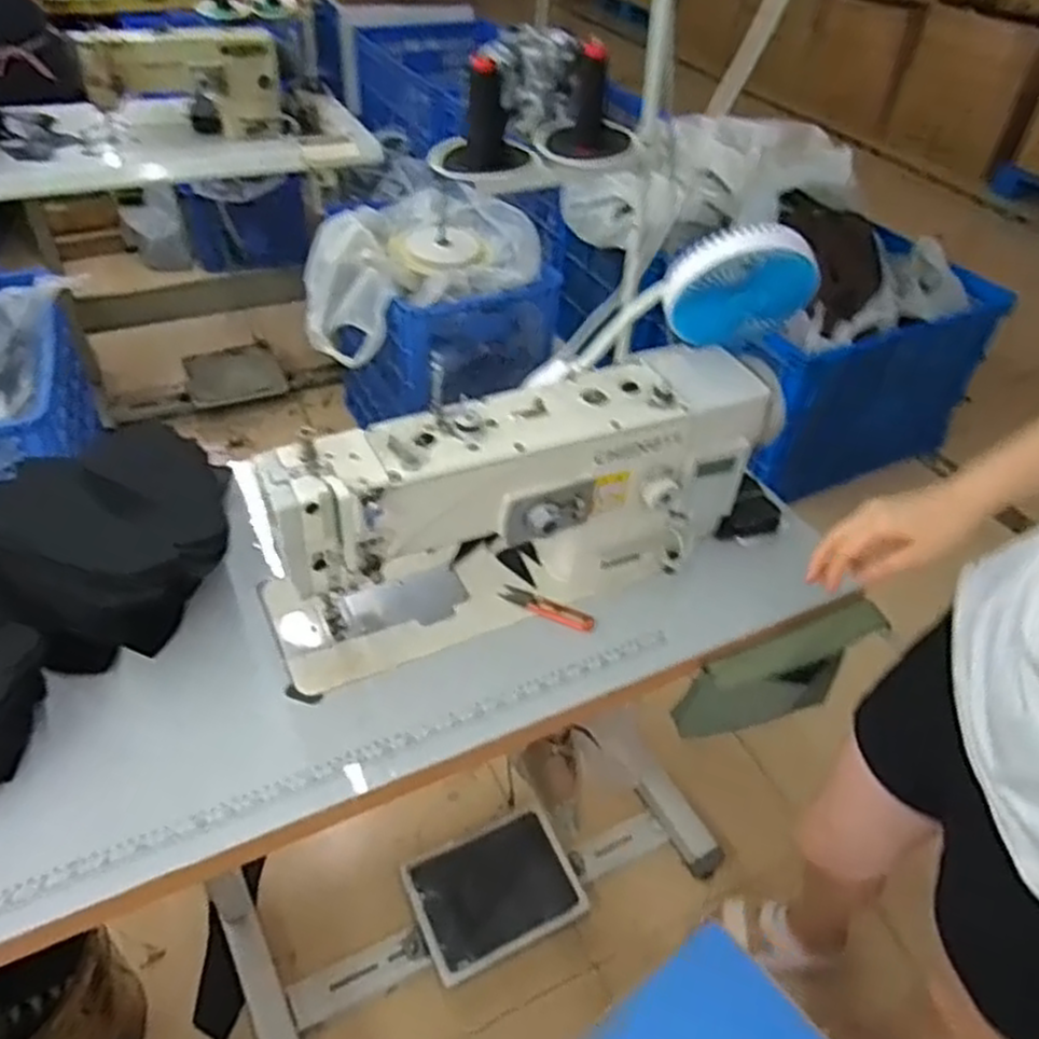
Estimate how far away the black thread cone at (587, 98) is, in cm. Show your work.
Opposite edges: (603, 42), (561, 157)
Actual span: about 14.2 cm
Span in the image = sqrt((603 - 561)^2 + (157 - 42)^2) = 122 px
Focal length: about 820 px
Depth = focal length * actual span / span in the image = 820 * 14.2 / 122 = 95.4 cm
